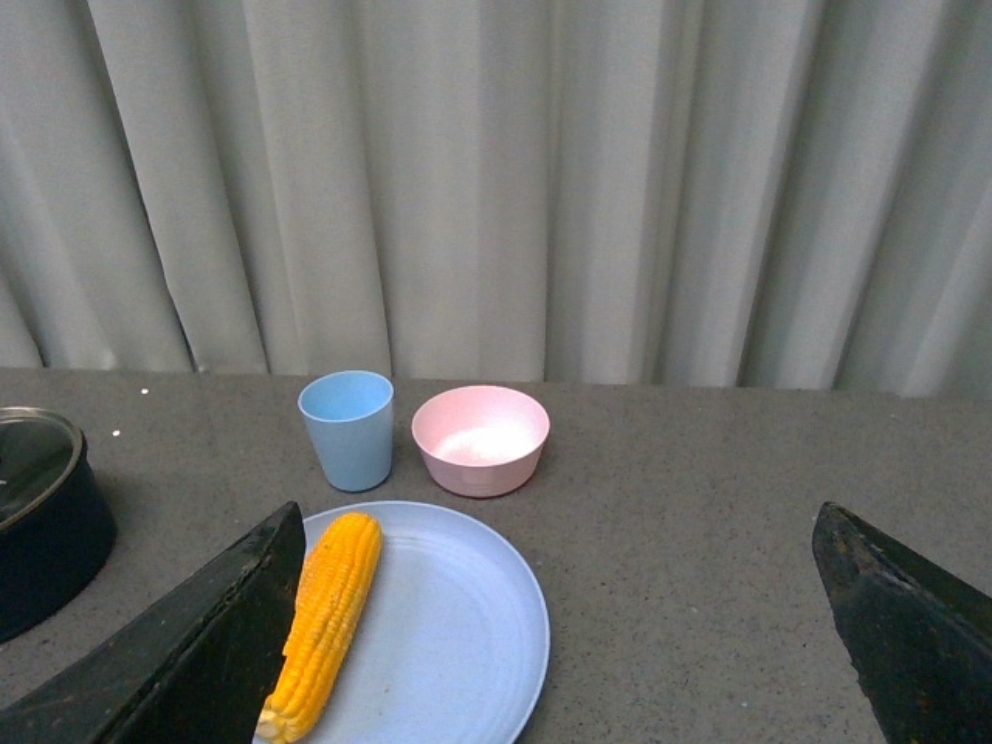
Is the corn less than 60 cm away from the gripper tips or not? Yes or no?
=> Yes
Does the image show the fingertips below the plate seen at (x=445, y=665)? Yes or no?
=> No
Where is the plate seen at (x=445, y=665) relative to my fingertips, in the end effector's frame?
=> Left: 4.0 cm, down: 27.5 cm and forward: 16.5 cm
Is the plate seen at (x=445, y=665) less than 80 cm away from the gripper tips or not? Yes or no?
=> Yes
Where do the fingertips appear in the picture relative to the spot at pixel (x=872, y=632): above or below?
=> Above
